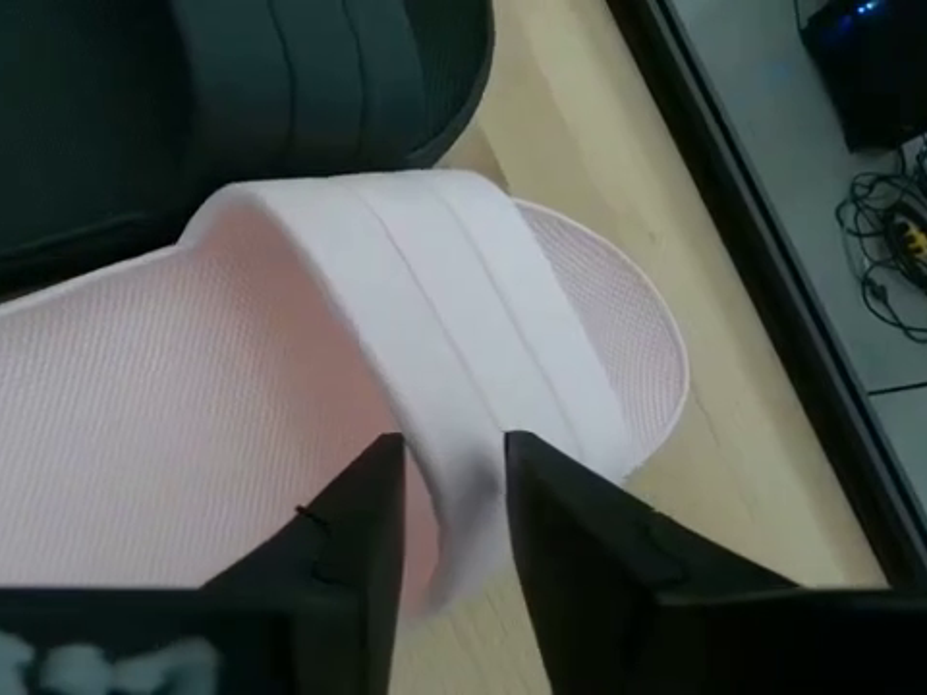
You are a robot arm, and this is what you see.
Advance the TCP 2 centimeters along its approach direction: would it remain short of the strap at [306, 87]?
Yes
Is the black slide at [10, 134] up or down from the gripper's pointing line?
Up
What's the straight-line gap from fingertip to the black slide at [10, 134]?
11.5 centimeters
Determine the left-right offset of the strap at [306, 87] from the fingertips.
2.9 centimeters to the left
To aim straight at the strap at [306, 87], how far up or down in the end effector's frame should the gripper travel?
6.2 centimeters up
